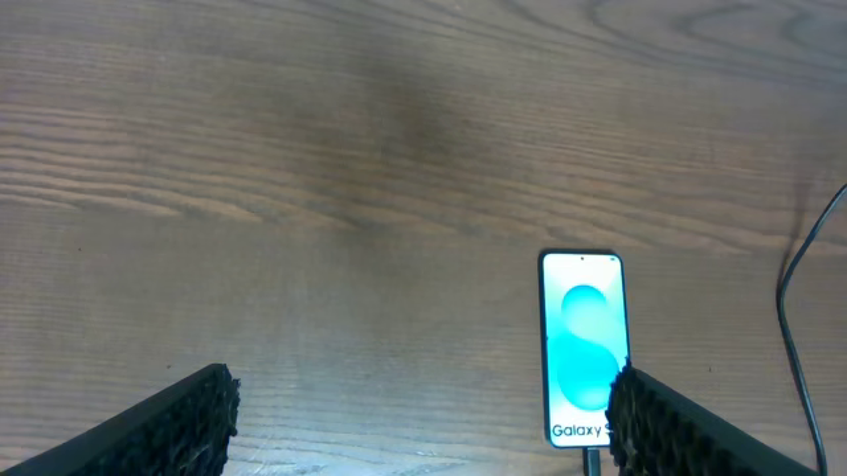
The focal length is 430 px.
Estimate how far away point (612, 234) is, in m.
0.388
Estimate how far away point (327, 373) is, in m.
0.326
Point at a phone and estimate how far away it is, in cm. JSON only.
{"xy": [580, 273], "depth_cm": 36.7}
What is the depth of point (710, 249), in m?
0.402
